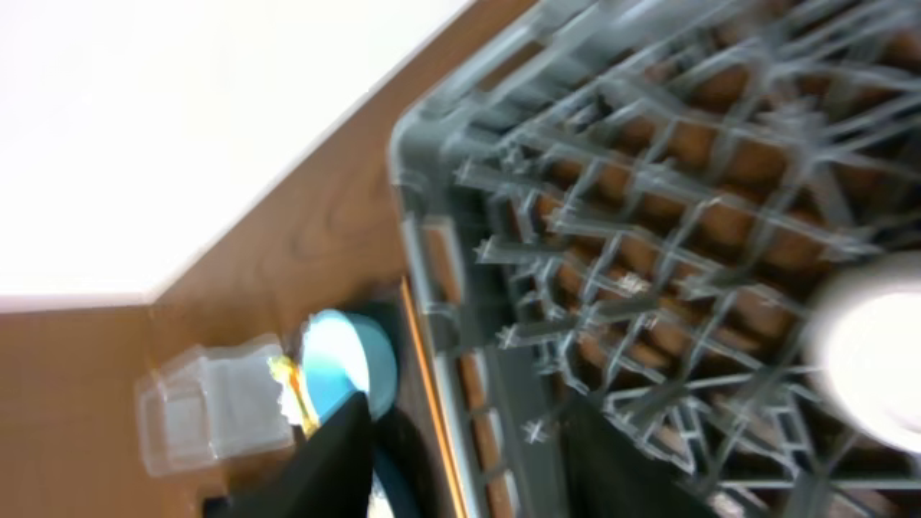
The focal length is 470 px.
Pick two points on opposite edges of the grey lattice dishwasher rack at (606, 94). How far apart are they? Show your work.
Physical size ≈ 24.8 cm
Edge pixels: (409, 258), (867, 258)
Size in pixels = 867 − 409 = 458 px
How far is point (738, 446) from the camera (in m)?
0.260
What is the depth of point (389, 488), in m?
0.431
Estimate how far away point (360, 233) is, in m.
0.530
